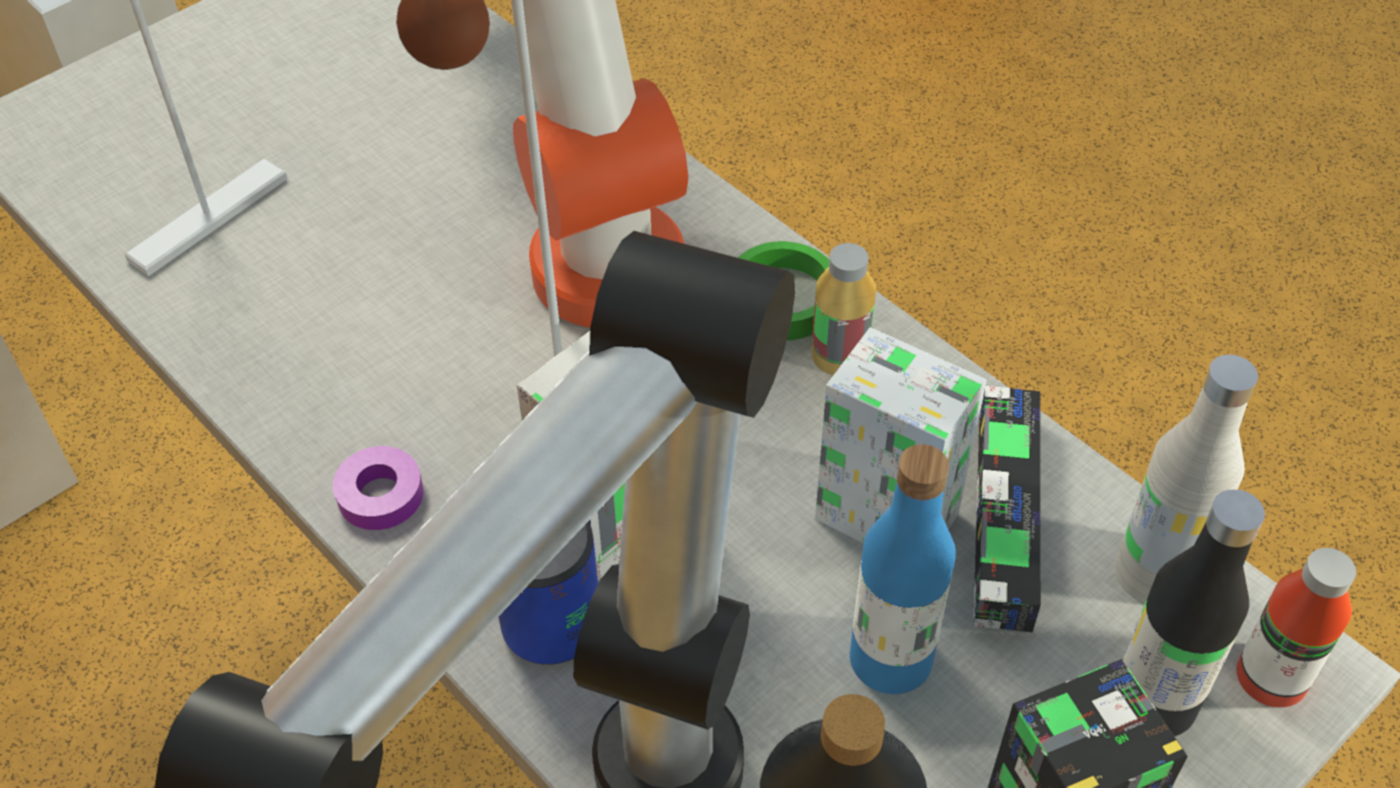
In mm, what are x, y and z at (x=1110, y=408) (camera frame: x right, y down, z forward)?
(622, 22, 2389)

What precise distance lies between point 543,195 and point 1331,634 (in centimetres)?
58.8

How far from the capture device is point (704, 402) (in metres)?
0.797

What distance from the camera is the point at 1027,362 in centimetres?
244.8

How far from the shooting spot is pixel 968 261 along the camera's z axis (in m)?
2.588

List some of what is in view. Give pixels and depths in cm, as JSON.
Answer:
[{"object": "bottle", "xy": [1187, 476], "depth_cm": 105.0}]

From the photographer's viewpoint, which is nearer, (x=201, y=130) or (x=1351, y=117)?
(x=201, y=130)

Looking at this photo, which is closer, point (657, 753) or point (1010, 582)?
point (657, 753)

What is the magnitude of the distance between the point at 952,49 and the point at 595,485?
2.316 m

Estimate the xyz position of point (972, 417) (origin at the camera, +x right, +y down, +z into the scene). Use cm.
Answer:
(19.1, 1.6, 110.3)

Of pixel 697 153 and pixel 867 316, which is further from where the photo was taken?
pixel 697 153

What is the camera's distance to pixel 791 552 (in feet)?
3.913

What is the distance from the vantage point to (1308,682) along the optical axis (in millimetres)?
1084

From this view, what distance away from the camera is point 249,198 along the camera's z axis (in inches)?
56.31

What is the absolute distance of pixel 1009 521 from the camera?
45.80 inches

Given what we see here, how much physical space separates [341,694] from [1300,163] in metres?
2.368

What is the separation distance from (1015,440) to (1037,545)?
9.7 centimetres

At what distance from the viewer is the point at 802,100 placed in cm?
284.8
